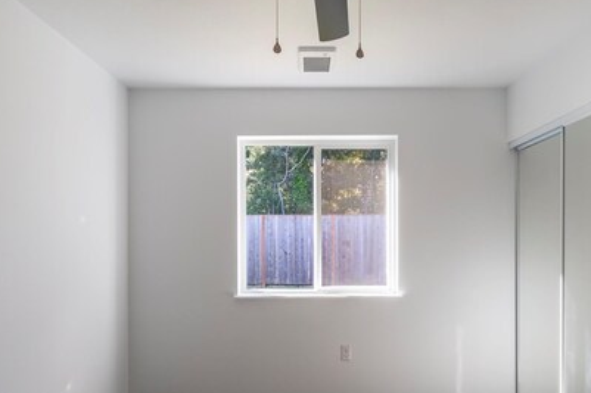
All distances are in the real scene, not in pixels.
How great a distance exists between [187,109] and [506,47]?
2.21 meters

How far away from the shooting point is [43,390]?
2438 mm

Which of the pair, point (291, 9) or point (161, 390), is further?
point (161, 390)

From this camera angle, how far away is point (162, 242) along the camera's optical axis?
11.6 feet

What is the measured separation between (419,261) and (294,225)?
0.99 meters

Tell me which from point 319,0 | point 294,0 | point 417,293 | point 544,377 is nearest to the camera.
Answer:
point 319,0

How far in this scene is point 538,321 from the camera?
9.85 feet

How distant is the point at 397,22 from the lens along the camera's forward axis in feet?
7.99

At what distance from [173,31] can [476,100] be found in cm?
221

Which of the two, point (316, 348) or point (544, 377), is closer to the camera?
point (544, 377)

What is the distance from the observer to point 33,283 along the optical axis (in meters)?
2.39

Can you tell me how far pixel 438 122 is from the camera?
351 centimetres

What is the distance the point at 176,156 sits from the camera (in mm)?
3589

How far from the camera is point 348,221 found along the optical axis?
11.9ft

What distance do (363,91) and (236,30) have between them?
4.27 ft

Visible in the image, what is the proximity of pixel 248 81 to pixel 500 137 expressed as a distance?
1.90 metres

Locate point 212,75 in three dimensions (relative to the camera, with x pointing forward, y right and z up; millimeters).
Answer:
(3293, -554, 816)

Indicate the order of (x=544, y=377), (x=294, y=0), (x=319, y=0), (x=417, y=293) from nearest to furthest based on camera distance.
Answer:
(x=319, y=0)
(x=294, y=0)
(x=544, y=377)
(x=417, y=293)

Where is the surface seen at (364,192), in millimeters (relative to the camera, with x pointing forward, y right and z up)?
(3634, 541, 32)

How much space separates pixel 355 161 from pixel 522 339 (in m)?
1.78

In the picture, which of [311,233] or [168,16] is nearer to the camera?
[168,16]

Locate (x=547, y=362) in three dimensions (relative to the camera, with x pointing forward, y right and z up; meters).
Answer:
(2.87, 1.60, -1.06)

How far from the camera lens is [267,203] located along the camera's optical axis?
3667 mm
